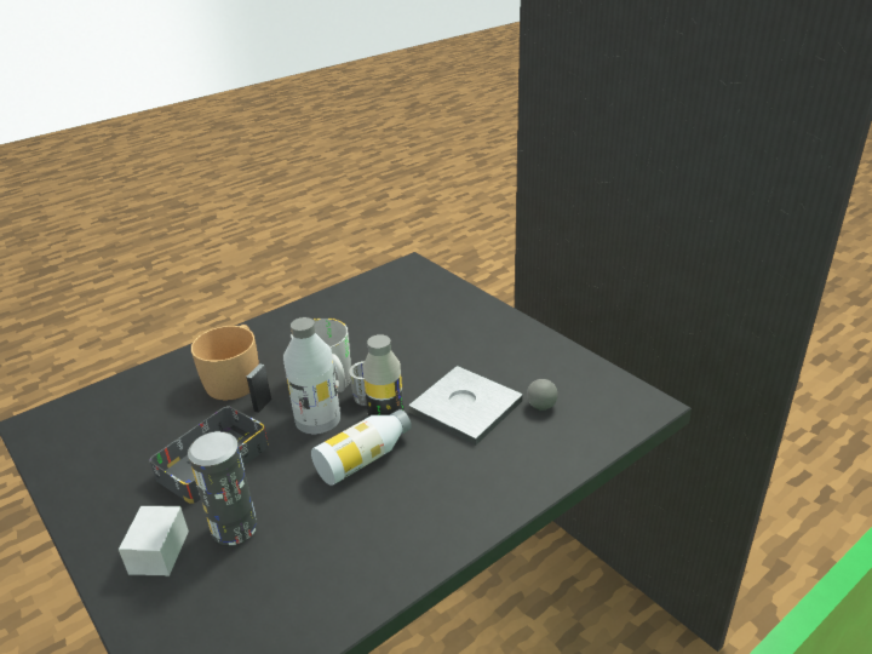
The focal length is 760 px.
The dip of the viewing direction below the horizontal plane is 34°.
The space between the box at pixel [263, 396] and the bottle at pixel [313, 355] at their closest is 53 mm.
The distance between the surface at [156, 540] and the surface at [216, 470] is 112 mm.
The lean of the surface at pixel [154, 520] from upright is 90°.
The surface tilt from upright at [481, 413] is 90°.
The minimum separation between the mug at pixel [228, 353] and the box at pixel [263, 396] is 26 mm.
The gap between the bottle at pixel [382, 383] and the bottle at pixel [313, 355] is 40 mm.
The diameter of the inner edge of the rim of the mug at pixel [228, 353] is 86 mm.
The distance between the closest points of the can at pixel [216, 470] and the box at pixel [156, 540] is 29 mm.
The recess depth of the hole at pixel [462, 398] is 7 mm.
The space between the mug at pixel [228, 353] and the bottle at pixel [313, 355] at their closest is 88 mm.
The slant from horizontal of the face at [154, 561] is 90°.
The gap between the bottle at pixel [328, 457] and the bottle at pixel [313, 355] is 52 mm.
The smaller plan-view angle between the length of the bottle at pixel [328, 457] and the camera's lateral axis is 41°.
